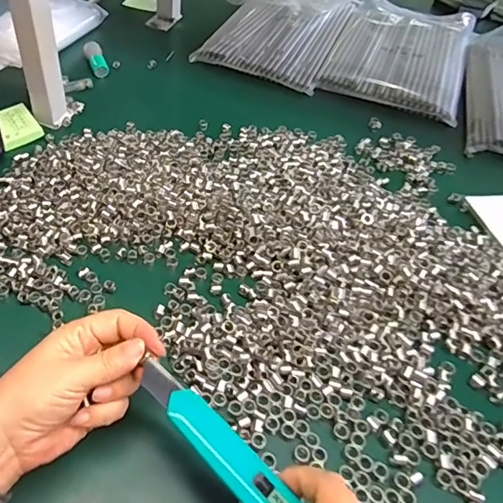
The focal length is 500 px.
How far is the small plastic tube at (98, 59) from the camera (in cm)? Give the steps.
Opposite edges: (87, 41), (105, 77)
Physical size ≈ 5.6 cm
Size in pixels = √((105 − 87)² + (77 − 41)²) = 40 px
Depth = focal length × physical size / size in pixels = 500 × 5.6 / 40 = 70.0 cm
